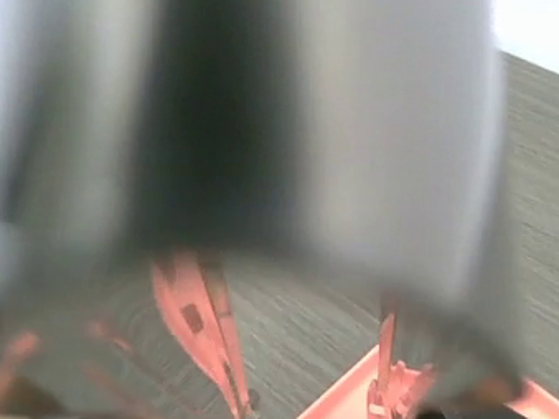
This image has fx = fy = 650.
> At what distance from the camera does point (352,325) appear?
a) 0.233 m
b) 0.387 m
b
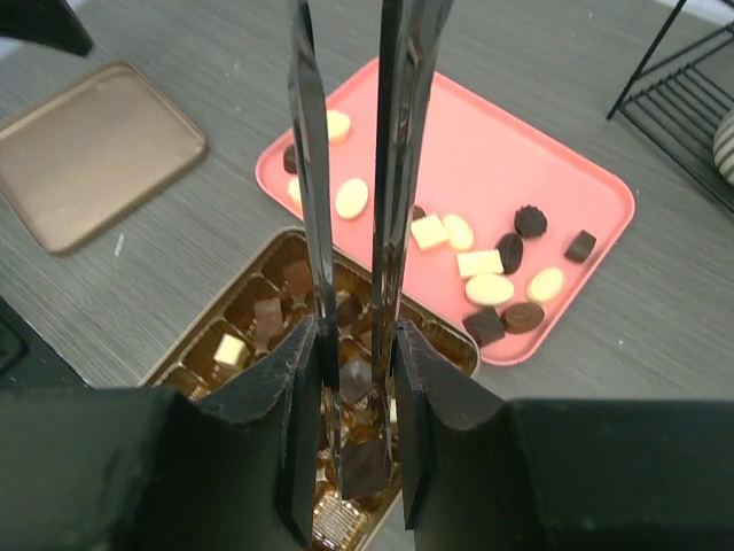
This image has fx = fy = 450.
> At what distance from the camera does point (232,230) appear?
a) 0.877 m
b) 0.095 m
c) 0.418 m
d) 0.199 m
c
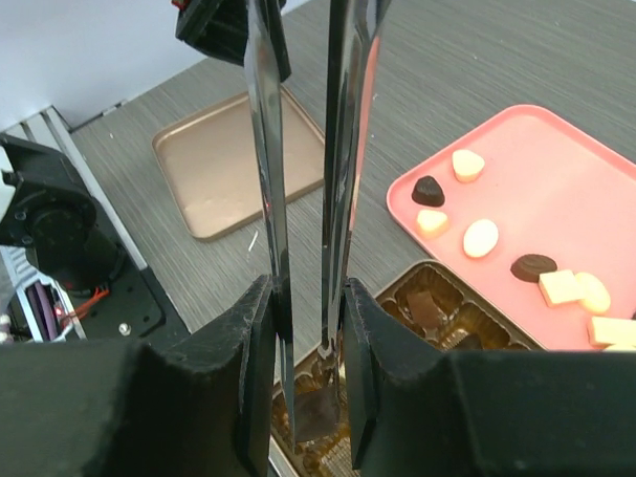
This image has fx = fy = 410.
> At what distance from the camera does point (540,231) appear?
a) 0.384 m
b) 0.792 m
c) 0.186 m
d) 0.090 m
a
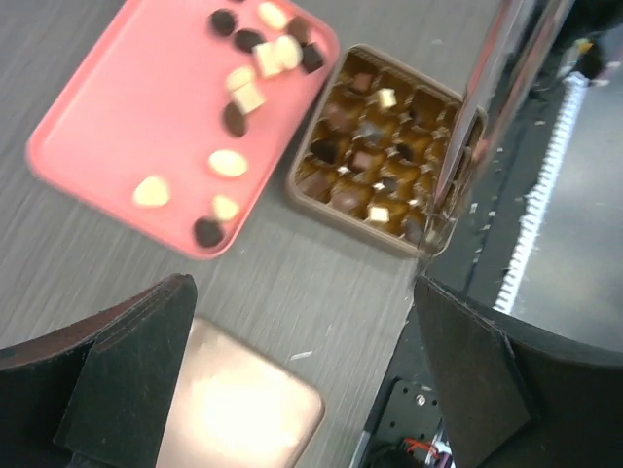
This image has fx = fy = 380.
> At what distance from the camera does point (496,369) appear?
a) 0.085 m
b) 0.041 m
a
